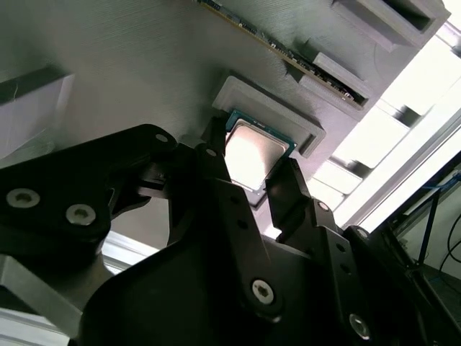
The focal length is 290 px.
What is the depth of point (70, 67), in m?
0.14
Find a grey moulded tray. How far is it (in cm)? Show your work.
Pixel: (252, 100)
Endpoints: (221, 88), (319, 142)
Size in the image = sqrt((319 - 221)**2 + (142 - 88)**2) = 112 px
Physical size ~ 5.8 cm
Depth = focal length * physical size / size in the image = 290 * 5.8 / 112 = 15.0 cm
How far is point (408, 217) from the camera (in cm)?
115.1
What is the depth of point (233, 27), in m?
0.13
